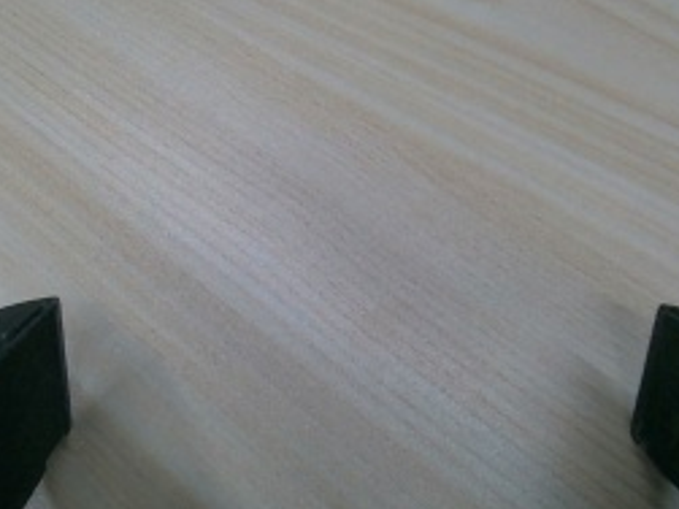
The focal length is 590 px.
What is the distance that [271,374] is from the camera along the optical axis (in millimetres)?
100

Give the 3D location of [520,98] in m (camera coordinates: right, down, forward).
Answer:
(0.040, -0.034, 0.135)

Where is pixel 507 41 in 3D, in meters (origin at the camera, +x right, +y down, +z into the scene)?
(0.039, -0.050, 0.144)

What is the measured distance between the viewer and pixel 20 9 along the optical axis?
0.139 metres

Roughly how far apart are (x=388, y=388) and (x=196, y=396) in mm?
33

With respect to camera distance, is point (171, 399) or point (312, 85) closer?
point (171, 399)

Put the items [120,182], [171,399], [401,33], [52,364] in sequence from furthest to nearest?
[401,33], [120,182], [171,399], [52,364]

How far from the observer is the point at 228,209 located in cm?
11.6

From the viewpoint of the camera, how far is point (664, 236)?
120mm

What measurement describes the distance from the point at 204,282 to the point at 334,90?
54mm

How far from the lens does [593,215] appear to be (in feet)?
0.397

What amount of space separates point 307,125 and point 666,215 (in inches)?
2.94

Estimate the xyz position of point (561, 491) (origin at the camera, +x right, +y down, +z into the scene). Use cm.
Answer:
(3.5, 3.8, 9.5)

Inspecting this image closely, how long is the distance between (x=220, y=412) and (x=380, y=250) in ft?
0.139

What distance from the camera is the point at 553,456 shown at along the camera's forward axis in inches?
3.83

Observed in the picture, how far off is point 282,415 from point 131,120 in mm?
72

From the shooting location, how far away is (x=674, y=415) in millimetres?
81

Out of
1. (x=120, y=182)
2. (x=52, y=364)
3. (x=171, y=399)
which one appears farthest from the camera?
(x=120, y=182)

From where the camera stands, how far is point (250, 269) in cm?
11.0

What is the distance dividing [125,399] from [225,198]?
0.043 metres

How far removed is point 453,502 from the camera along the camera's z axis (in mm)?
93

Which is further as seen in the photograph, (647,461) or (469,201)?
(469,201)

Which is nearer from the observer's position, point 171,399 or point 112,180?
point 171,399
